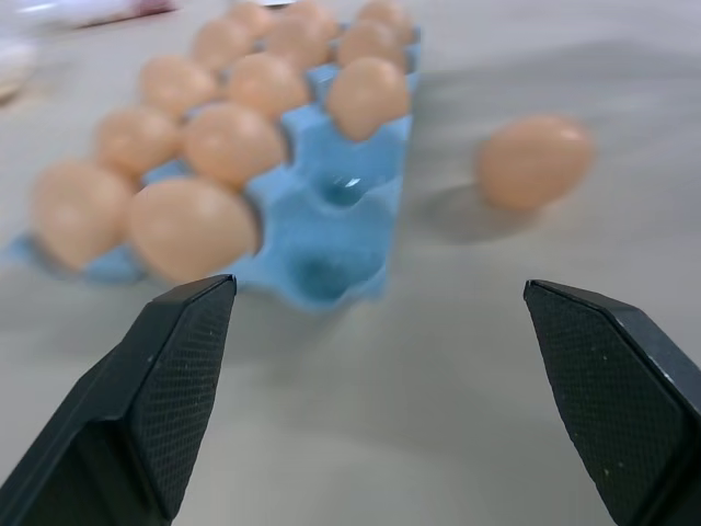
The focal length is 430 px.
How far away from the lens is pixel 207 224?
0.144 metres

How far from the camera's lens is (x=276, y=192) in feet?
0.532

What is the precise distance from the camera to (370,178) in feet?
0.638

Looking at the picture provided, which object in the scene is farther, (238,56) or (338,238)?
(238,56)

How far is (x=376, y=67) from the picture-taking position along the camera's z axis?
19.9cm

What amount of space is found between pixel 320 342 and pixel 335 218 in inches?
1.86

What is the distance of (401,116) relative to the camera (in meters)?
0.201

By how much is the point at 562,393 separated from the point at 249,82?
18.2cm

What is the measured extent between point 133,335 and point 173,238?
81mm

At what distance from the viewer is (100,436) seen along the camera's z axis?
55 mm

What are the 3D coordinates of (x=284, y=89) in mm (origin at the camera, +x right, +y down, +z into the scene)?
(-31, -82, 200)

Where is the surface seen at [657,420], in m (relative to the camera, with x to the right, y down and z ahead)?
(0.043, 0.022, 0.060)

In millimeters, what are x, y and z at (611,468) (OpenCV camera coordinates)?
(43, 33, 69)

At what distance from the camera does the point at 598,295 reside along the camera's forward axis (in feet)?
0.273

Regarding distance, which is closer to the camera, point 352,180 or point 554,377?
point 554,377

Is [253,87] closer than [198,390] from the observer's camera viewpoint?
No

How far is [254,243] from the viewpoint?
0.155 m

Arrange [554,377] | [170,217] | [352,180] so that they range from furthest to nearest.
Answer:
[352,180]
[170,217]
[554,377]

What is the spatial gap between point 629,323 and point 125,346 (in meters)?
0.080

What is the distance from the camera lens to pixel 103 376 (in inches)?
2.39

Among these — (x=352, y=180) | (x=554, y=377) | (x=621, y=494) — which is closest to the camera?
(x=621, y=494)

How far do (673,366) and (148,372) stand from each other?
0.076m

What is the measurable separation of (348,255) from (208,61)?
15.5 cm
